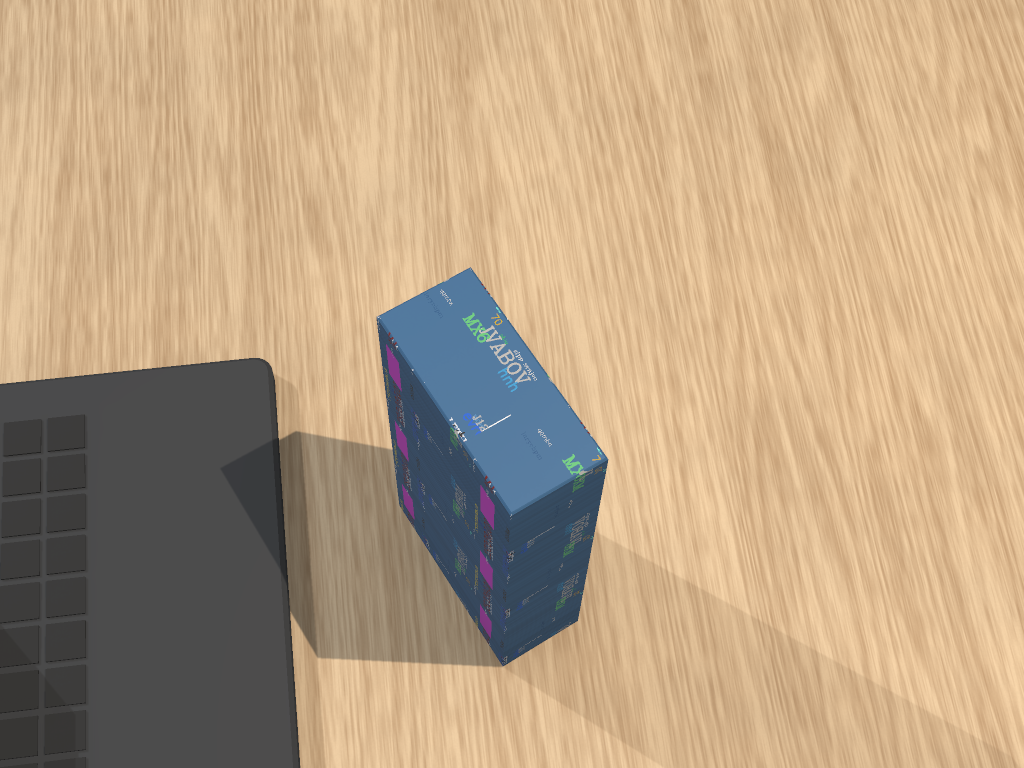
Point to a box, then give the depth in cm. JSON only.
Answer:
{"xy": [490, 463], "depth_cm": 49.2}

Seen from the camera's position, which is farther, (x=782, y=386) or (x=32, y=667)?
(x=782, y=386)

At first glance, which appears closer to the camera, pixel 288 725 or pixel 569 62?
pixel 288 725

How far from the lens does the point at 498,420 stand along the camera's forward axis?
19.66 inches

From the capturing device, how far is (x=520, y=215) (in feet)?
2.423

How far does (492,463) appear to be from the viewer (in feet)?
1.616

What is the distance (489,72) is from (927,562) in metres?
0.326

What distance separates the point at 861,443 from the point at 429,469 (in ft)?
0.736

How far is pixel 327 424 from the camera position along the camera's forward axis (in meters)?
0.686

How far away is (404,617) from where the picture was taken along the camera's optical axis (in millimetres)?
646

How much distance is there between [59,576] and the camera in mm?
639

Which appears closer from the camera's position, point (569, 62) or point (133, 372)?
point (133, 372)

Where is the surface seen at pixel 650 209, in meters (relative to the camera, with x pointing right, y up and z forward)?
(0.068, 0.085, 0.742)

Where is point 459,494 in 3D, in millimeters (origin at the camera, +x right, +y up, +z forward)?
(-19, -39, 540)

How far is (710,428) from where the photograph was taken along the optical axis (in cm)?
68.9

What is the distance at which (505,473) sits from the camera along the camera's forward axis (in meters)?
0.491

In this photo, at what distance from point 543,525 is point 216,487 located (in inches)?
7.93

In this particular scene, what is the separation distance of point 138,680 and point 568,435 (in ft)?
0.769
